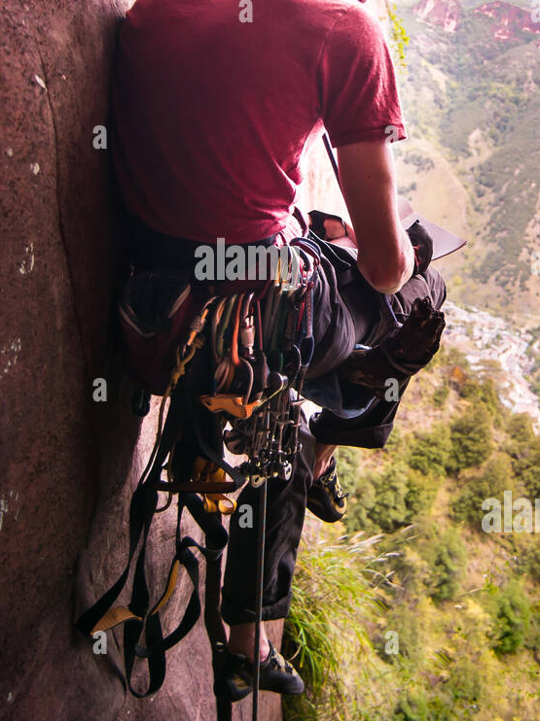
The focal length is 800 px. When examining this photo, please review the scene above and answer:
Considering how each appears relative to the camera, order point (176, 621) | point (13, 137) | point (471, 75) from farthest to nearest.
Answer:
point (471, 75), point (176, 621), point (13, 137)

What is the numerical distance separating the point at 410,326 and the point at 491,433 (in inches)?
358

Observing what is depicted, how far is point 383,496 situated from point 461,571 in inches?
44.2

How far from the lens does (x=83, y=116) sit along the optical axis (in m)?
1.84

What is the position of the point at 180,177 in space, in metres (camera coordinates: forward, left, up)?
(1.94, 0.22, 0.46)

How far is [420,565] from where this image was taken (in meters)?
8.11

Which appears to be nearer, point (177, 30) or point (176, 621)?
point (177, 30)

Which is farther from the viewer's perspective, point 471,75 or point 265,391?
point 471,75

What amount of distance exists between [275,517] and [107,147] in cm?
120

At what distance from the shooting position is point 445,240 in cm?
278

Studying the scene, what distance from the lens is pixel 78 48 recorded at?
1.79m

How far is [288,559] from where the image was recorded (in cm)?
251

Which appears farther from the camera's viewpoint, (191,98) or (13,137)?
(191,98)

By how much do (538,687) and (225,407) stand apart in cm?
818

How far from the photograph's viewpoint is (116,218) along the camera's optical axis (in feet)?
6.94

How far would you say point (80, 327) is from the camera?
1977 millimetres

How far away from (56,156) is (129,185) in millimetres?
342

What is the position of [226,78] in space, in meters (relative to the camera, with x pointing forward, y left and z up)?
(1.78, 0.10, 0.65)

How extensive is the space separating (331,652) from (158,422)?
283 centimetres

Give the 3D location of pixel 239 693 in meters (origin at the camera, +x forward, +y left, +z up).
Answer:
(2.57, 0.10, -1.04)

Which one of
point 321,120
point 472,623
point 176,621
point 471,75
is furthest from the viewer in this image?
point 471,75

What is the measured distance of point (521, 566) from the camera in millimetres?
9987

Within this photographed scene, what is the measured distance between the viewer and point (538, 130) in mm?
43409
